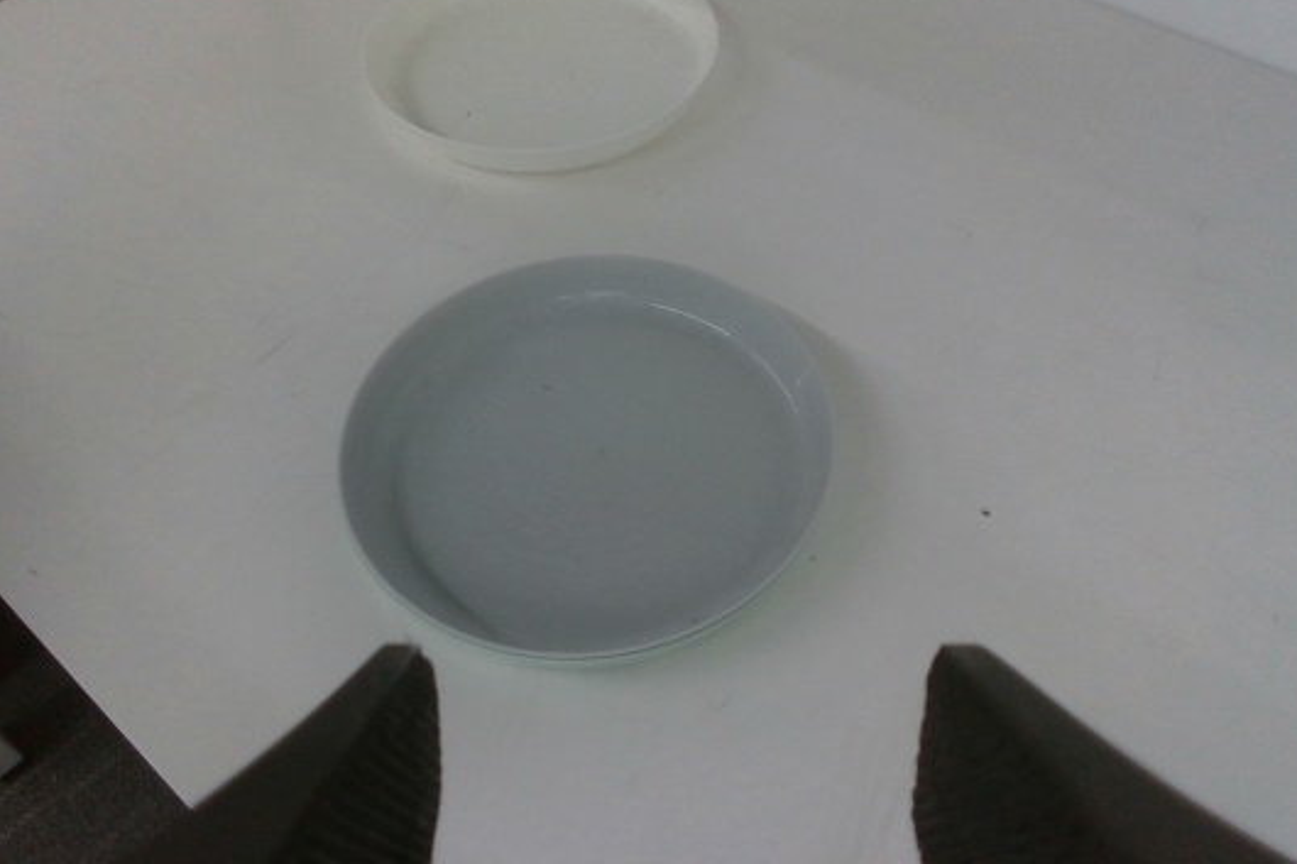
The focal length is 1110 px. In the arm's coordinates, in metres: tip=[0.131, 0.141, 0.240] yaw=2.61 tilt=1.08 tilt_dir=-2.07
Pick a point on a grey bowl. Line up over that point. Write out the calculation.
Grey bowl: at (588, 436)
Spot straight below the gripper: below the picture
Gap right in the picture ≈ -0.035 m
Gap up in the picture ≈ 0.227 m
Picture right, in the arm's axes = (cos(yaw), sin(yaw)) = (cos(2.61), sin(2.61)) = (-0.862, 0.507)
Picture up, in the arm's axes = (-sin(yaw), cos(yaw)) = (-0.507, -0.862)
Move = gap right × picture right + gap up × picture up = -0.035 × (-0.862, 0.507) + 0.227 × (-0.507, -0.862) = (-0.085, -0.213) m
New position = tip + move = (0.131, 0.141) + (-0.085, -0.213) = (0.046, -0.072) m
Distance to move = √((-0.085)² + (-0.213)²) = 0.229 m
Lined up before moving (within 0.02 m)? 0.229 ≥ 0.02, so no
